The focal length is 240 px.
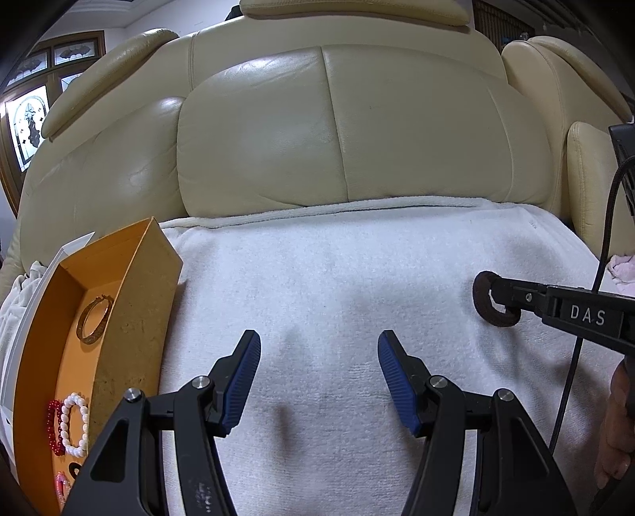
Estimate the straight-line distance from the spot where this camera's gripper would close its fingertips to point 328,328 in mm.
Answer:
38

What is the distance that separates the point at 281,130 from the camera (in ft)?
0.848

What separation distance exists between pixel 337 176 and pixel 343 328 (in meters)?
0.183

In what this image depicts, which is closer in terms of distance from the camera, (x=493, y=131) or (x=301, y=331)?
(x=301, y=331)

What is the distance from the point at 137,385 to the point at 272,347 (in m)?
0.102

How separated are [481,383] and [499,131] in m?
0.358

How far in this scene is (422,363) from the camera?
8.8 centimetres

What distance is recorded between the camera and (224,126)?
0.271m

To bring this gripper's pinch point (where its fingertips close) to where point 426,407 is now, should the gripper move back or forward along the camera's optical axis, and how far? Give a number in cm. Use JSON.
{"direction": "back", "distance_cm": 6.3}

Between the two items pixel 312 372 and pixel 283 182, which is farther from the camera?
pixel 283 182

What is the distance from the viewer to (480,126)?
24.5 cm

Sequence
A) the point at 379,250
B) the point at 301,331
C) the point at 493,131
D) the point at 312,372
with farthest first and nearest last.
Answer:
the point at 493,131, the point at 379,250, the point at 301,331, the point at 312,372

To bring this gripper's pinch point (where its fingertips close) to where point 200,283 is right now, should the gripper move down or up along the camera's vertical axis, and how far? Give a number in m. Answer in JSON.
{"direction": "up", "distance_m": 0.023}

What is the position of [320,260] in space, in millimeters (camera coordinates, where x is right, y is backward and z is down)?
(3, -219, -10)

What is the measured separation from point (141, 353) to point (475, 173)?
1.367 feet

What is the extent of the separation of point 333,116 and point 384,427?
30.5cm

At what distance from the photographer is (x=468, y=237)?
224 millimetres

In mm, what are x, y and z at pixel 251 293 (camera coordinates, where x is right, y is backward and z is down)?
(-55, -199, 18)

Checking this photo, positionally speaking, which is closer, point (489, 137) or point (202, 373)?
point (202, 373)

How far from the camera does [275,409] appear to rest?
128mm

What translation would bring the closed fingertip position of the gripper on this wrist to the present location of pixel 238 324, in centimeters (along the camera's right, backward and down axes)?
(-6.0, -4.7, 0.5)

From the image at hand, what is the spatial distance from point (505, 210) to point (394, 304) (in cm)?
25.4

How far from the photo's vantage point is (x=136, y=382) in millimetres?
117

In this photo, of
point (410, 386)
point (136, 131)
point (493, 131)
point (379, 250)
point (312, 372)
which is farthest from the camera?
point (136, 131)

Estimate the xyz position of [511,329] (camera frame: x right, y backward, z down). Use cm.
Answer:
(15.4, -14.4, 4.5)

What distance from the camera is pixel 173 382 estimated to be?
143mm

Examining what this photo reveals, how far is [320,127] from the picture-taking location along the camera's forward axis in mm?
251
